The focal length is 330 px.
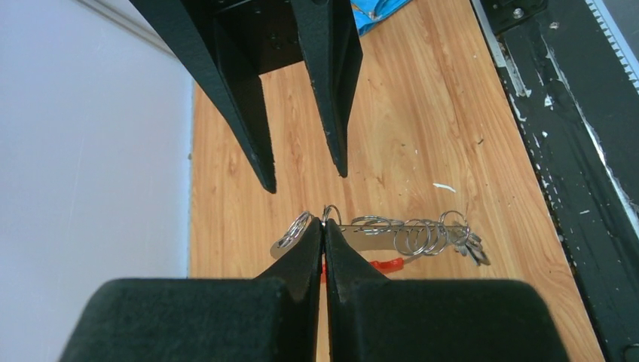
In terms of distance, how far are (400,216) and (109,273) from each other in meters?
0.577

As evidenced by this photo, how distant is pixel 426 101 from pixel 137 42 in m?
0.775

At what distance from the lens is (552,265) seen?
1.218 feet

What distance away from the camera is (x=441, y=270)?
0.439 m

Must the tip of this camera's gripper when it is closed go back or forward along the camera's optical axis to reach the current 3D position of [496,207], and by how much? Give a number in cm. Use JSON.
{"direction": "forward", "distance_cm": 26.9}

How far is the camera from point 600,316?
0.338 metres

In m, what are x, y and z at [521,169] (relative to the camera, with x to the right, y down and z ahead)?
(0.251, -0.019, 0.413)

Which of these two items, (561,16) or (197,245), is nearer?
(561,16)

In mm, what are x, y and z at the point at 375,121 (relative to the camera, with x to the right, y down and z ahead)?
(86, -106, 555)

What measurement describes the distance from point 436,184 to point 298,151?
28.3 centimetres

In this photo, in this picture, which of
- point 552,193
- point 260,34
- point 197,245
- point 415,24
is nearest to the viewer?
point 260,34

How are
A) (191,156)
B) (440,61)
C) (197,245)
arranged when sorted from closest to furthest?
(440,61) → (197,245) → (191,156)

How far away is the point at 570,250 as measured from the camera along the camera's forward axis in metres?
0.365

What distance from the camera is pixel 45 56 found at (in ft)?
2.160

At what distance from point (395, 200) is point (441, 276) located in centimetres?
12.6

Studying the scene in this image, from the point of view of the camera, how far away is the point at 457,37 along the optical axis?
1.657 ft

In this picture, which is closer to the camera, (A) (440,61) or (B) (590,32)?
(B) (590,32)

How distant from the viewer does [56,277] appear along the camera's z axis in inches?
22.40

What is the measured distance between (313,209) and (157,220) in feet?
1.329

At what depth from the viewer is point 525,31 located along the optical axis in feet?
1.468

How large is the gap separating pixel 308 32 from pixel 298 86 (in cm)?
57.3

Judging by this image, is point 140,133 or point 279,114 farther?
point 140,133

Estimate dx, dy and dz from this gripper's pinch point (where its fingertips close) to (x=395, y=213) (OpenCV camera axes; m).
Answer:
(0.107, 0.025, 0.347)

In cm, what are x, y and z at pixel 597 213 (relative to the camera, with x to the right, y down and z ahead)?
(30.5, 3.2, 35.9)

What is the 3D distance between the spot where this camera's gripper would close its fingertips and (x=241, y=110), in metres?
0.065

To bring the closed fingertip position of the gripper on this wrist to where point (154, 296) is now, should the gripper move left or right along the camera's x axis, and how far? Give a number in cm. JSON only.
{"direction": "left", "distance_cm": 1.7}

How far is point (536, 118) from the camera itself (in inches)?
16.37
